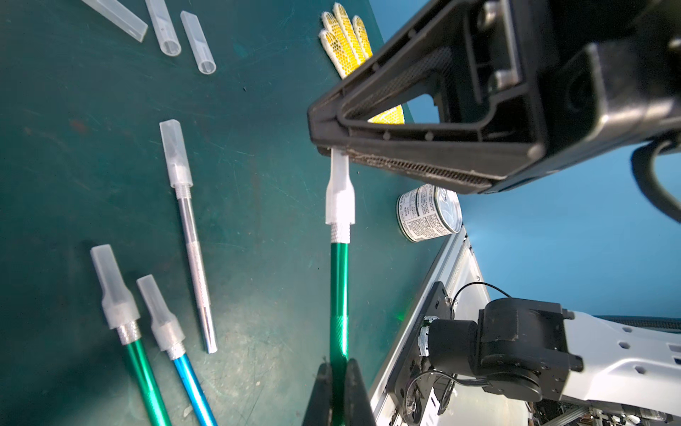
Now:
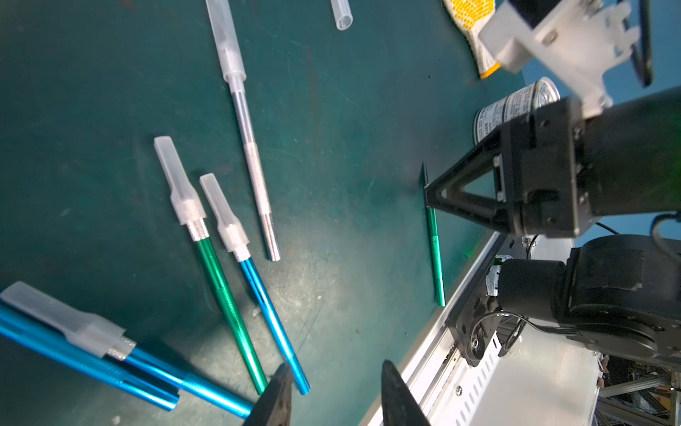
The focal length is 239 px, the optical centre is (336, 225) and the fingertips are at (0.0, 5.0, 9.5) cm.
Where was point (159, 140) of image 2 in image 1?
[97, 248]
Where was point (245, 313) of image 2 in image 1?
[174, 416]
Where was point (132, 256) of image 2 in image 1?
[44, 371]
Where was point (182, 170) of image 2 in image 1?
[118, 274]
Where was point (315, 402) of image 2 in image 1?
out of view
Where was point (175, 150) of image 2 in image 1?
[113, 256]
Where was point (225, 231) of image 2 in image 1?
[160, 330]
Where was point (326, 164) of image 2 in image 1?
[267, 252]
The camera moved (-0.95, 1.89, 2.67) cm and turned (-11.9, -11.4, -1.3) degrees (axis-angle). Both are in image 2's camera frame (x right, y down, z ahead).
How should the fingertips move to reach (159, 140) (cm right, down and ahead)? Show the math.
In image 1: (97, 248)
Lens distortion: small, but non-square pixels can throw off triangulation
Estimated depth ≈ 11.5 cm
Right of the camera ≈ -8.6 cm
Down from the camera ≈ -3.9 cm
Offset = (right, down, depth) − fingertips = (-8.6, -3.9, 11.5) − (0.0, 5.0, 9.5) = (-8.6, -8.9, 2.0) cm
Between the fingers? no
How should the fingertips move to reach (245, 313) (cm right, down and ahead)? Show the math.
In image 1: (174, 416)
Lens distortion: small, but non-square pixels can throw off triangulation
Estimated depth ≈ 14.1 cm
Right of the camera ≈ -5.4 cm
Down from the camera ≈ 4.8 cm
Offset = (right, down, depth) − fingertips = (-5.4, 4.8, 14.1) − (0.0, 5.0, 9.5) = (-5.4, -0.2, 4.6) cm
Between the fingers? no
